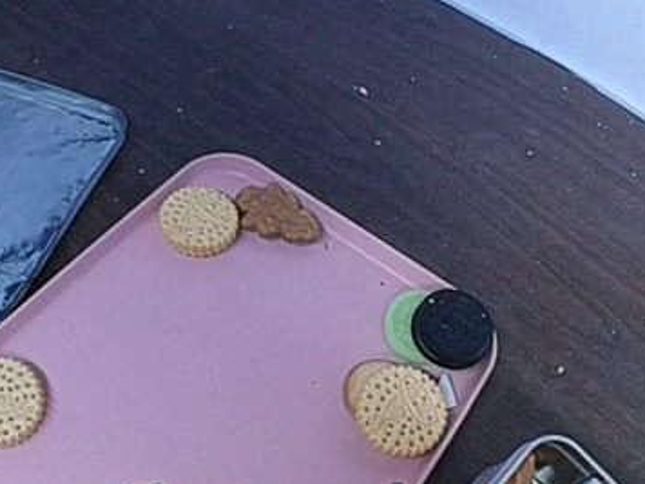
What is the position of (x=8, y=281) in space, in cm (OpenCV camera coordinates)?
(-17.9, 2.6, 32.0)

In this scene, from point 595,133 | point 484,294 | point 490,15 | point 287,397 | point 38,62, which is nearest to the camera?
point 287,397

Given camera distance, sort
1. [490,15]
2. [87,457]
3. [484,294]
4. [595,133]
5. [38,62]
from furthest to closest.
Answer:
[490,15] → [595,133] → [38,62] → [484,294] → [87,457]

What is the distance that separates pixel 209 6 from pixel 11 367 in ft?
1.158

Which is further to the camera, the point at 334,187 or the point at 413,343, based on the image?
the point at 334,187

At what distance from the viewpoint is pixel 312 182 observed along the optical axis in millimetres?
403

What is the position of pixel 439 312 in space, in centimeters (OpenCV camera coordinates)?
(6.4, 3.9, 33.4)

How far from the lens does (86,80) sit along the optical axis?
42.5 centimetres

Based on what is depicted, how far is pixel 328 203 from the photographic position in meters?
0.395

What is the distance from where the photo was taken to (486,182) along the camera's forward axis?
42.9 centimetres

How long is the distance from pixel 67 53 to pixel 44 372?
26.8 centimetres

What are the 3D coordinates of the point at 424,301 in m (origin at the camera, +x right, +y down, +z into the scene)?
(0.056, 0.033, 0.336)

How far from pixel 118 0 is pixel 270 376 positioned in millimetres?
360

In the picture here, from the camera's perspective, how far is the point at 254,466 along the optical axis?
28.9 centimetres

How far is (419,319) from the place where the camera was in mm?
329

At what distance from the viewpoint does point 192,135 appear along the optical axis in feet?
1.346

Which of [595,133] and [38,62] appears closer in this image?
[38,62]

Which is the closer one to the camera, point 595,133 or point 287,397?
point 287,397

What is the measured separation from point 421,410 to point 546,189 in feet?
0.700

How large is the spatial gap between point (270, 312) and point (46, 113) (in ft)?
0.713

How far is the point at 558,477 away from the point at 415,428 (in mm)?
80

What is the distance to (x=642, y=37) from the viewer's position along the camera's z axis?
0.489 meters

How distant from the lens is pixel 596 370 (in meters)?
0.353
